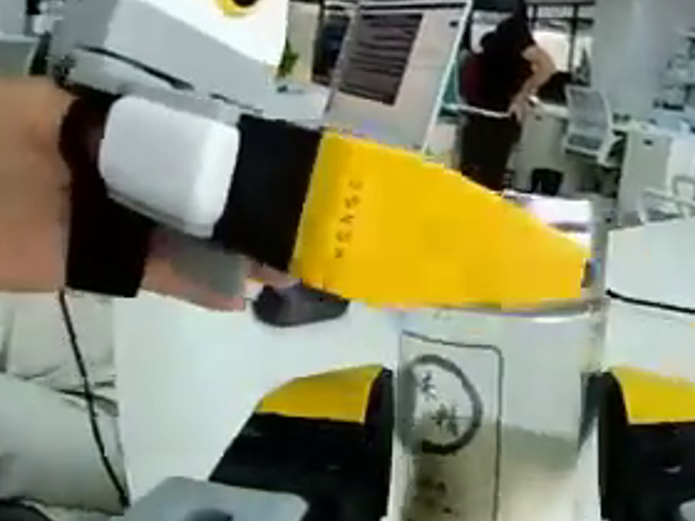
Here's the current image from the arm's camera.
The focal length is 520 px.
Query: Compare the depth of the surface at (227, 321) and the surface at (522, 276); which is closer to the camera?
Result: The surface at (522, 276)
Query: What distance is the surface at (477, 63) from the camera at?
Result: Roughly 7.2 feet
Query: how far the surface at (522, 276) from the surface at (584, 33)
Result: Roughly 20.9 feet
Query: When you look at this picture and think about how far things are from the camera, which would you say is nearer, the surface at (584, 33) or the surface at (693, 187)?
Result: The surface at (693, 187)
